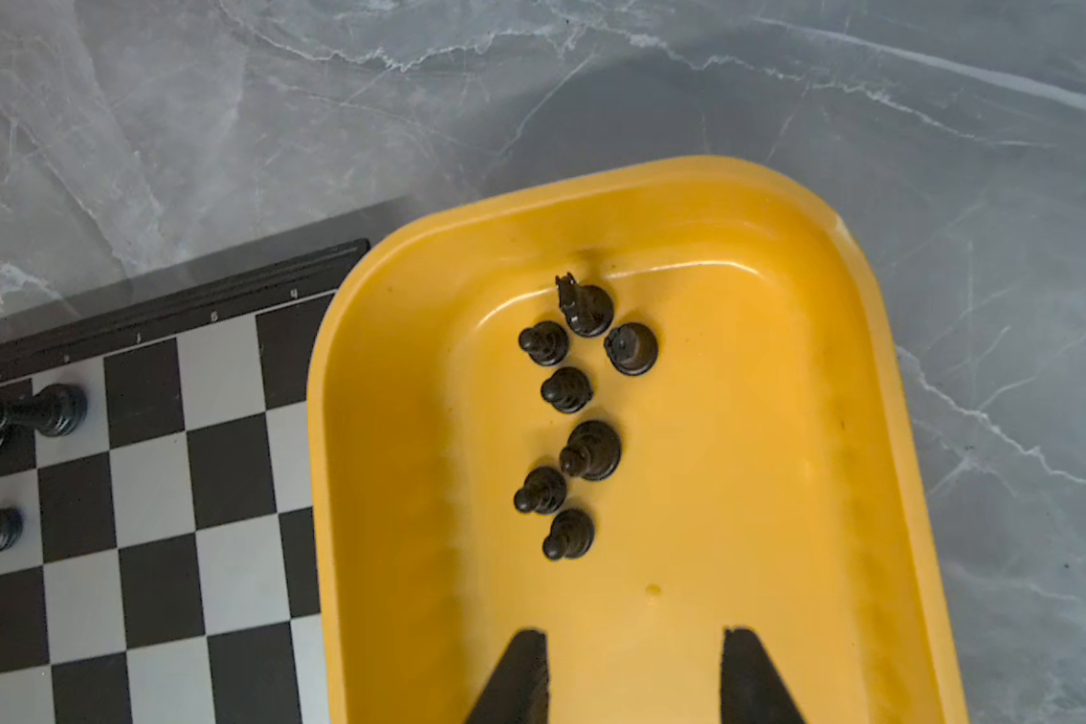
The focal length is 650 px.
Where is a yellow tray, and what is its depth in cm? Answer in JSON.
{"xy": [758, 514], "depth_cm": 21.9}
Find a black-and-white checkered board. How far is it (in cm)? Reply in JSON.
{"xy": [55, 713], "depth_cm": 24.7}
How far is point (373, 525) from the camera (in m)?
0.198
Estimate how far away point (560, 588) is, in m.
0.229
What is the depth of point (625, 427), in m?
0.230
